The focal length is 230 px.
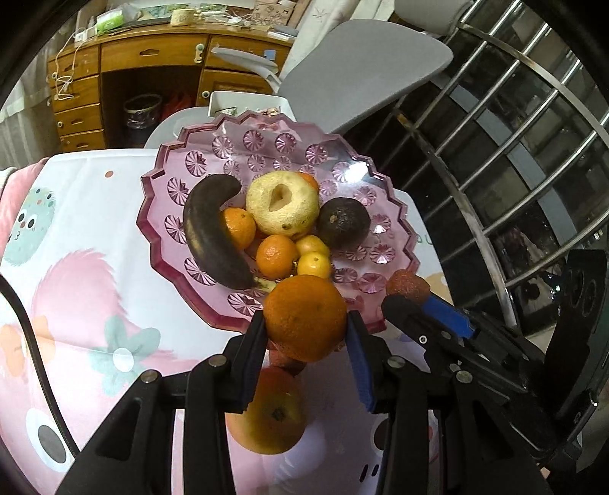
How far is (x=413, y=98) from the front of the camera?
505mm

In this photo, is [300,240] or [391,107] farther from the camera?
[391,107]

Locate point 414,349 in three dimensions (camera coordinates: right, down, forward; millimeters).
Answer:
(138, 113, 254)

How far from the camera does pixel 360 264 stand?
0.804 feet

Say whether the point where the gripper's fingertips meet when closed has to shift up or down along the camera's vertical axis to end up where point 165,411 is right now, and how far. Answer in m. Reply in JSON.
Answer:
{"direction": "down", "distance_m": 0.018}

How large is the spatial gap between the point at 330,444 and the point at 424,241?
13.26 inches

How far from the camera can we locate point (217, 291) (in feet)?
0.512

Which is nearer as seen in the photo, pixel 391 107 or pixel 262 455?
pixel 262 455

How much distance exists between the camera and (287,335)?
4.05 inches

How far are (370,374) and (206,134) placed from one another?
0.257 meters

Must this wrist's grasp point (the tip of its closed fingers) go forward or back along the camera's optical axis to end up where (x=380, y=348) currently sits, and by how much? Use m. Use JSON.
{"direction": "back", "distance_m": 0.045}

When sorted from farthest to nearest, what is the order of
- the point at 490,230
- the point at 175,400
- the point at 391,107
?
the point at 391,107 → the point at 490,230 → the point at 175,400

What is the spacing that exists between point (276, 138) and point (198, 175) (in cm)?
11.6

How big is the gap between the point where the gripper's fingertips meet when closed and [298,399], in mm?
62

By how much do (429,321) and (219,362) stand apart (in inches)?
4.47

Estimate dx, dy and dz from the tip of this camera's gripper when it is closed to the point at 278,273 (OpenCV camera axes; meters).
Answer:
(-0.021, -0.021, 0.073)

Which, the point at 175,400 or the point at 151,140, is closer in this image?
the point at 175,400

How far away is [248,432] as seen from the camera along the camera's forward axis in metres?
0.113

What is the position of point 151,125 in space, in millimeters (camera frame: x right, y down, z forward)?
(-840, -736, 935)

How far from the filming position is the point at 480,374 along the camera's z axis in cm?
7.8

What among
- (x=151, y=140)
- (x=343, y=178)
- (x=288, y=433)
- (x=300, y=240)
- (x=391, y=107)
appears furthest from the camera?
(x=391, y=107)

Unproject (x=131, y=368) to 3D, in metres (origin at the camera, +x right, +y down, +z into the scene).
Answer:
(-0.143, 0.092, 0.141)

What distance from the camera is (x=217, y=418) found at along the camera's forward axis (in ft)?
0.169

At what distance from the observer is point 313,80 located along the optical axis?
49.3cm

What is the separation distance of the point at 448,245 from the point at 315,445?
477 millimetres

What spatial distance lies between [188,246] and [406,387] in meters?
0.163

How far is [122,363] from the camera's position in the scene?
0.455 ft
